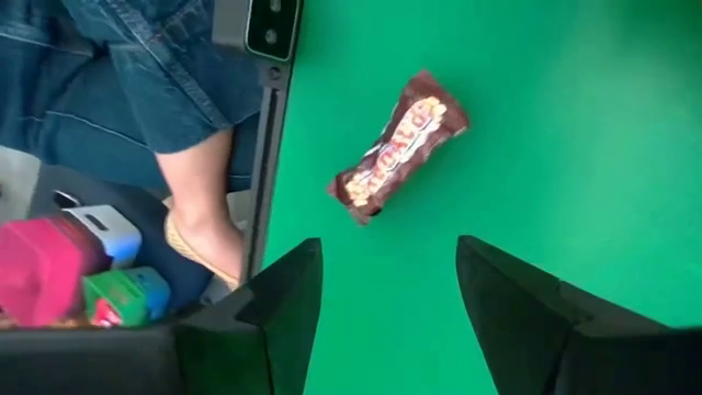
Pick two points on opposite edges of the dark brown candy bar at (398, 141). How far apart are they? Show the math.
Real size ≈ 9.0 cm
Opposite edges: (338, 199), (448, 94)
Size in pixels = √((448 − 338)² + (199 − 94)²) = 152 px
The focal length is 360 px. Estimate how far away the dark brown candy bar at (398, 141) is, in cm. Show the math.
Depth = focal length × real size ÷ size in pixels = 360 × 9.0 ÷ 152 = 21.3 cm
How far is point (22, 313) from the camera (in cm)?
64.8
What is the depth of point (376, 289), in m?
0.255
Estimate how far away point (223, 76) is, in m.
0.310
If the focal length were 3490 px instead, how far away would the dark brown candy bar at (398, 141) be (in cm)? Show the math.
Depth = focal length × real size ÷ size in pixels = 3490 × 9.0 ÷ 152 = 206.6 cm
